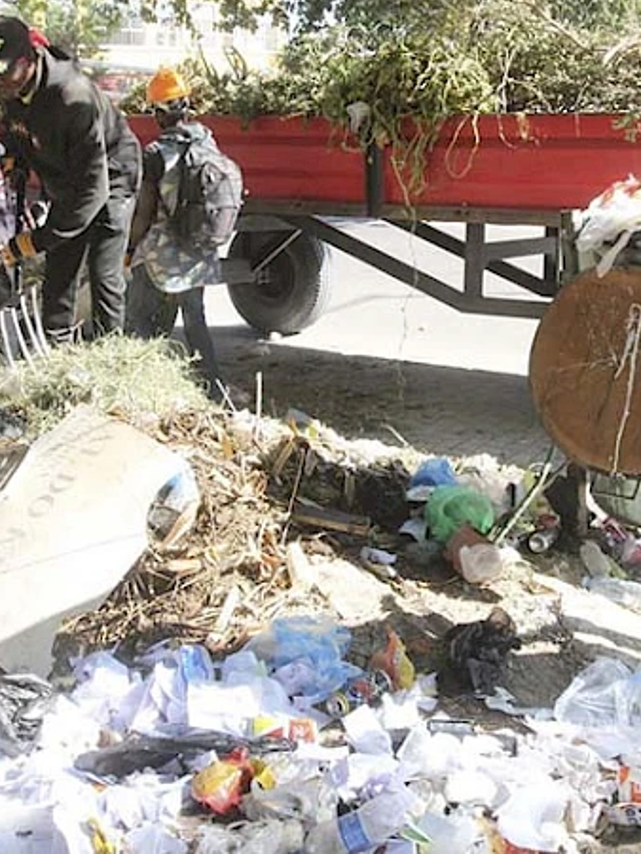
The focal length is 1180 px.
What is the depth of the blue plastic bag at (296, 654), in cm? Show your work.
Endpoints: (277, 618), (341, 689)
Real span ≈ 27.8 cm
Span in pixels = √((341 - 277)² + (689 - 618)²) = 96 px
Depth = focal length · real span / span in pixels = 1180 · 27.8 / 96 = 341.7 cm
